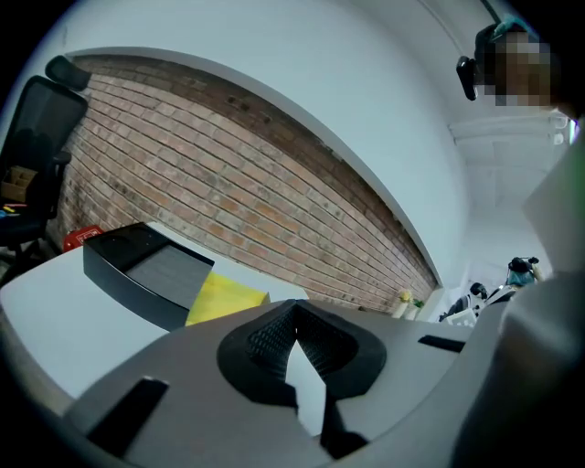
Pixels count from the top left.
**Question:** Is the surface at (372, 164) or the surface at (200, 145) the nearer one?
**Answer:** The surface at (200, 145)

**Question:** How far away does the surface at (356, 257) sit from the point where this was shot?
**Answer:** 80.4cm

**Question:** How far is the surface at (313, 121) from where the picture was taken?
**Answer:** 44.2cm

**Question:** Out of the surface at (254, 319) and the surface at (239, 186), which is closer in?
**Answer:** The surface at (254, 319)

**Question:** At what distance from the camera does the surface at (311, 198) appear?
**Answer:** 63.1cm

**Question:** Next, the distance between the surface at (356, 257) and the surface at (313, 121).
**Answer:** 75.3cm

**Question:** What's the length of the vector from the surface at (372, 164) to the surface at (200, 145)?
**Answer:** 73.7cm

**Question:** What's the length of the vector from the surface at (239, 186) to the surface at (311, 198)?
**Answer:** 32.5cm

